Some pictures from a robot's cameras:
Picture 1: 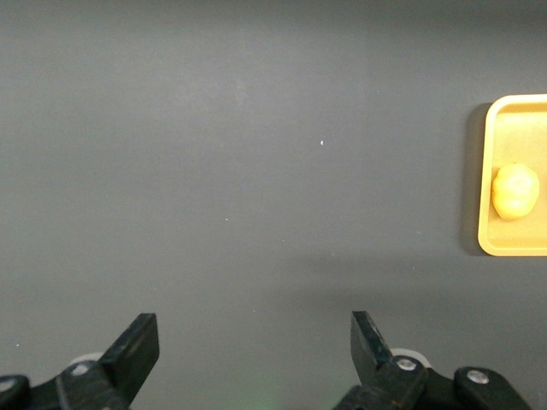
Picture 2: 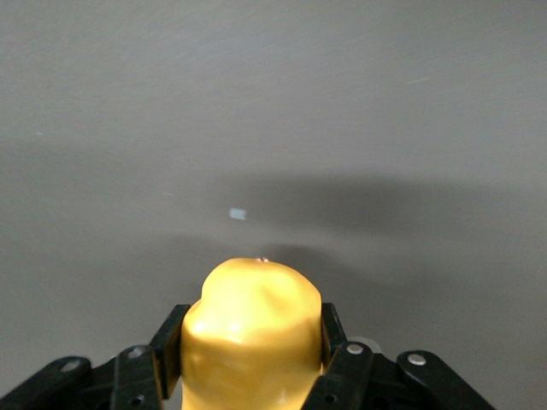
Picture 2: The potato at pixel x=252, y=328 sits 12.3 centimeters from the camera.
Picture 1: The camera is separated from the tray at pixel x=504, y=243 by 57.3 centimeters.
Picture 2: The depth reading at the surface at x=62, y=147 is 18.7 centimeters.
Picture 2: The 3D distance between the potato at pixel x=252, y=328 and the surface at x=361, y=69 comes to 13.6 centimeters.
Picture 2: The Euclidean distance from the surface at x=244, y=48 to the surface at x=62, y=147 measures 11.7 centimeters.
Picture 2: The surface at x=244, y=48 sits 17.0 centimeters from the camera.
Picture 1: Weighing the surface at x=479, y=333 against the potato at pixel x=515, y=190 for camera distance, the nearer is the potato at pixel x=515, y=190.
